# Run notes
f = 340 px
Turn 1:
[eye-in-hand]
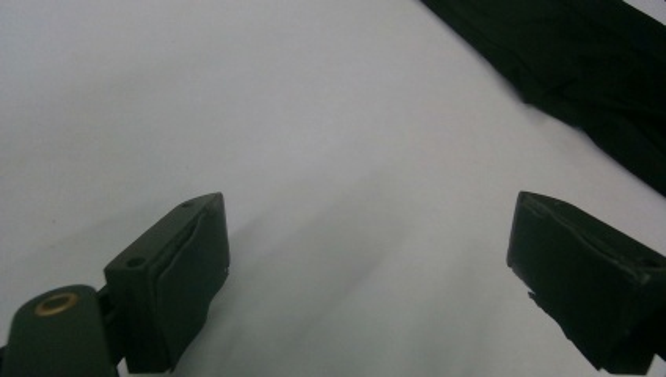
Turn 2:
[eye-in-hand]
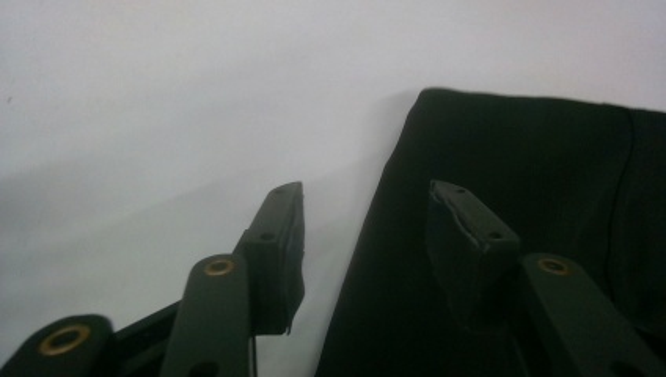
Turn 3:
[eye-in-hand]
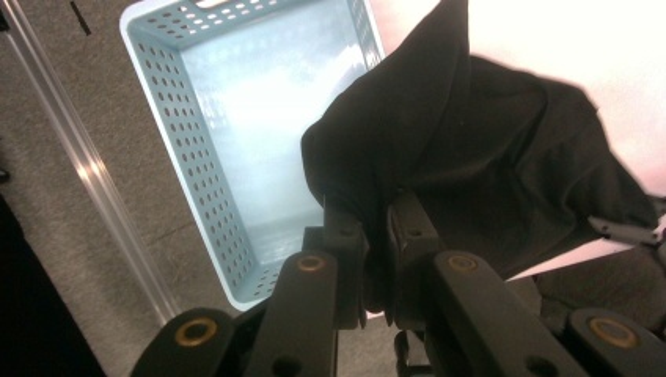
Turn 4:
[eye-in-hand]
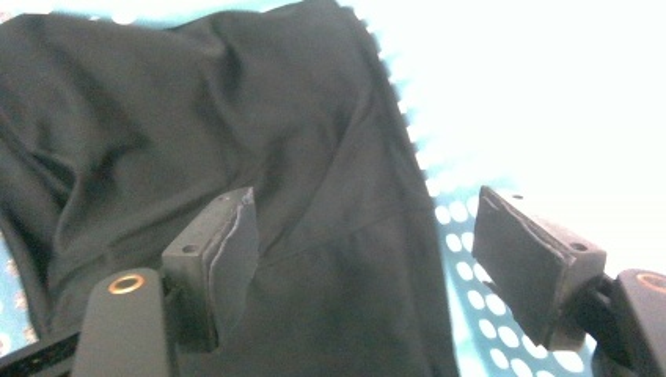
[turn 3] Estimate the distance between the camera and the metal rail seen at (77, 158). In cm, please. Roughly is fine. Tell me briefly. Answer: 106 centimetres from the camera.
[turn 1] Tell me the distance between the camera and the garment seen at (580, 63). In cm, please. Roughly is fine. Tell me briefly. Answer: I'd say 24 centimetres.
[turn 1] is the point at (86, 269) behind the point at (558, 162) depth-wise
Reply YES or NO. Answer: NO
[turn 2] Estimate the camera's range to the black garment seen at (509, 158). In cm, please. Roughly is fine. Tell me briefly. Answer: Approximately 16 centimetres.
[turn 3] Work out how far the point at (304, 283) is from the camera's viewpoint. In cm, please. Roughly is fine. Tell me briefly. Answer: 7 centimetres or so.
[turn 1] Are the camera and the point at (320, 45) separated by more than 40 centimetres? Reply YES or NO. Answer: NO
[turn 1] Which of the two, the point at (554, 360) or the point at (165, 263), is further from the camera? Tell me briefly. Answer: The point at (554, 360), it's more distant.
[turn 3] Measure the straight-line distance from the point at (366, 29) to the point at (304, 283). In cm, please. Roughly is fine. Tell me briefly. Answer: roughly 29 centimetres
